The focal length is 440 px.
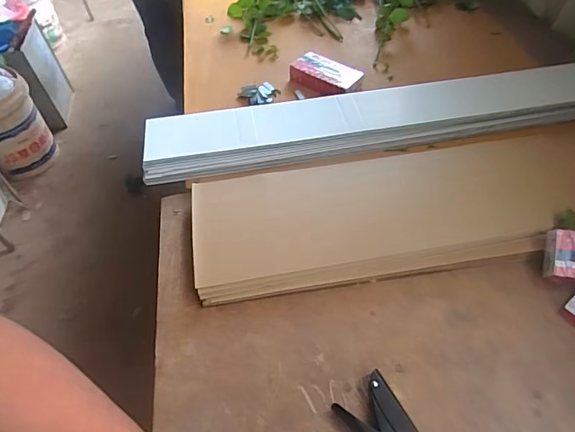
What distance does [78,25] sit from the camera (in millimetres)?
2456

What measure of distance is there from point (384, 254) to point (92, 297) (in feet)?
3.834

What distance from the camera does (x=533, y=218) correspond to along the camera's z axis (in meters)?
0.679

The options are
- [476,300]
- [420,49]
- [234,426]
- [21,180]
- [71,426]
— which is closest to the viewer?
[71,426]

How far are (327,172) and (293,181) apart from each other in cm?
6.4

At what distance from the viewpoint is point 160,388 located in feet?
1.892

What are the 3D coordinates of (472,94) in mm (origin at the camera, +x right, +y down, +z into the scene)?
(379, -250, 884)

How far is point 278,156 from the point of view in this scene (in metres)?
0.799

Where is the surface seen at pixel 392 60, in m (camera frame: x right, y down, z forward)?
(0.244, -0.361, 1.011)

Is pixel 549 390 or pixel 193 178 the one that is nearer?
pixel 549 390

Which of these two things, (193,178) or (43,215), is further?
(43,215)

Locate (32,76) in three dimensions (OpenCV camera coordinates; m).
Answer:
(-0.988, -0.541, 1.757)

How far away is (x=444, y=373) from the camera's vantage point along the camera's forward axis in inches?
22.18

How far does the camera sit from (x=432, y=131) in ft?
2.706

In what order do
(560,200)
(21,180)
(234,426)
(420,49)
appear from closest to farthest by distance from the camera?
(234,426) → (560,200) → (420,49) → (21,180)

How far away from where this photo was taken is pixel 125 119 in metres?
1.961

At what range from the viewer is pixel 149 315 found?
1.440 m

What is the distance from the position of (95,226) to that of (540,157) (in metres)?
1.459

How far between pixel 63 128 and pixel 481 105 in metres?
1.703

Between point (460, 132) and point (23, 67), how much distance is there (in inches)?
65.64

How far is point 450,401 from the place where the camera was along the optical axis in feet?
1.775

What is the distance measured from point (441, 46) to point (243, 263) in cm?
77.1

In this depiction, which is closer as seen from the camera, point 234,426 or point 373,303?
point 234,426
